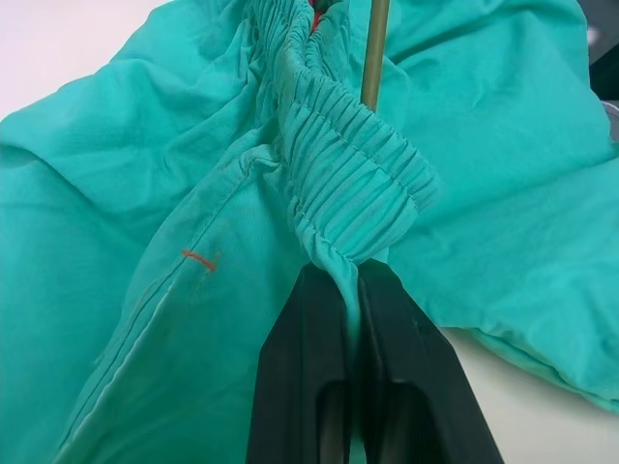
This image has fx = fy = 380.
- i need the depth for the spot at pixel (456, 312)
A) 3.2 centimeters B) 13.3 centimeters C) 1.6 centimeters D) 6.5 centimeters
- B) 13.3 centimeters
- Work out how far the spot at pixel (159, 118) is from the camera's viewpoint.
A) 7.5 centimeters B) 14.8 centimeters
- B) 14.8 centimeters
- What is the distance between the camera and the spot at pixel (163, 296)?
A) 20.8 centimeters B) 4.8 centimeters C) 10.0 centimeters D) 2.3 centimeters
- C) 10.0 centimeters
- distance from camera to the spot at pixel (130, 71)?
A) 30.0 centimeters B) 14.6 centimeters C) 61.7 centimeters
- B) 14.6 centimeters
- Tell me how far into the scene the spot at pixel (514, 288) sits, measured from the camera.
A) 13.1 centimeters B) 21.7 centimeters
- A) 13.1 centimeters
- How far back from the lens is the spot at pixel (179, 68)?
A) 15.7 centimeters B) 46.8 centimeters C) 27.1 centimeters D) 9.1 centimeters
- A) 15.7 centimeters
